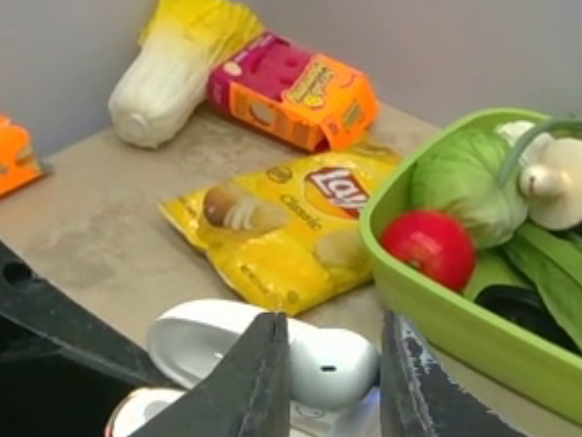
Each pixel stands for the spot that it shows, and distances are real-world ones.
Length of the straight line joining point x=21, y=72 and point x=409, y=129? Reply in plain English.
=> ~0.398 m
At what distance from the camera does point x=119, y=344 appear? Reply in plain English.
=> Point x=119, y=344 sits about 0.187 m away.
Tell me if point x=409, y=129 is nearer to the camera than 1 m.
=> yes
